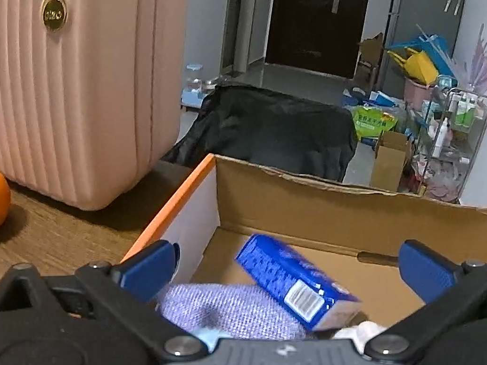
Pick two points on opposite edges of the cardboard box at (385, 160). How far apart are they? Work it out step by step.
Real size ≈ 17.6 cm
Endpoints: (374, 158), (405, 164)
Apparent size = √((405 − 374)² + (164 − 158)²) = 32 px
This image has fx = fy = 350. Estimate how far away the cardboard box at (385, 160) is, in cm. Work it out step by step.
Depth = focal length × real size / apparent size = 350 × 17.6 / 32 = 192.5 cm
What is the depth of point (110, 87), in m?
0.232
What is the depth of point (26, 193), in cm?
28.7
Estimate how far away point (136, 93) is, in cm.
26.2
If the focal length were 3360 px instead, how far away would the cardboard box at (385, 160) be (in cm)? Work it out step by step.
Depth = focal length × real size / apparent size = 3360 × 17.6 / 32 = 1848.0 cm
